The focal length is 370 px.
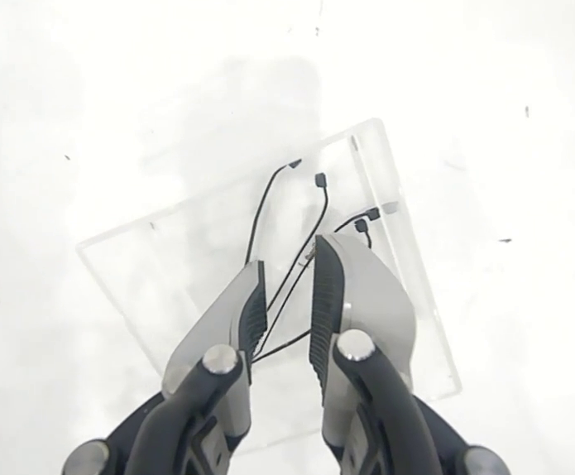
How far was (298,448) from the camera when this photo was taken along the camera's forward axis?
0.18 metres

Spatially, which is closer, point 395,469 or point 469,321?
point 395,469

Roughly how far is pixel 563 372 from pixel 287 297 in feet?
0.42

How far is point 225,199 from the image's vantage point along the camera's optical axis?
143 mm

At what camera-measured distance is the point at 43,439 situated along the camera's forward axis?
0.18m

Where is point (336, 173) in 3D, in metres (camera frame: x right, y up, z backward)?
(0.018, 0.023, -0.139)

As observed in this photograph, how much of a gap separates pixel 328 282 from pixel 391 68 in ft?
0.25

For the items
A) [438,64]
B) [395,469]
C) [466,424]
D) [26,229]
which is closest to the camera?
[395,469]

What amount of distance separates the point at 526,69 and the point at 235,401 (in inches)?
5.43

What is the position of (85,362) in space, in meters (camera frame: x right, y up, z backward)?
(-0.095, -0.059, -0.169)

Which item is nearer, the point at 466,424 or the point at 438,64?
the point at 438,64

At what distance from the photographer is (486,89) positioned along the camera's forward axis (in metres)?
0.13

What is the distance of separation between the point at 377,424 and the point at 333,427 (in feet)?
0.06

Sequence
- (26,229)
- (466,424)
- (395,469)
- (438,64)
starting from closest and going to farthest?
(395,469) → (438,64) → (26,229) → (466,424)

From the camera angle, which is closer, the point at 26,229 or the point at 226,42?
the point at 226,42

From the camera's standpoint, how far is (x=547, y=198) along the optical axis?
139 millimetres

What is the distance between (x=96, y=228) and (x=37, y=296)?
4.5 cm

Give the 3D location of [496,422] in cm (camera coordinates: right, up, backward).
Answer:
(10.1, -9.0, -17.2)

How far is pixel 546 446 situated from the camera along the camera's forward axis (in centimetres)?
17.6

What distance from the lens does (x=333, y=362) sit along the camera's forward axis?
78mm

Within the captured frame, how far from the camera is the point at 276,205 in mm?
144

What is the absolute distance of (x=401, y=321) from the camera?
0.09 m

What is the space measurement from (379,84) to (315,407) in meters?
0.14
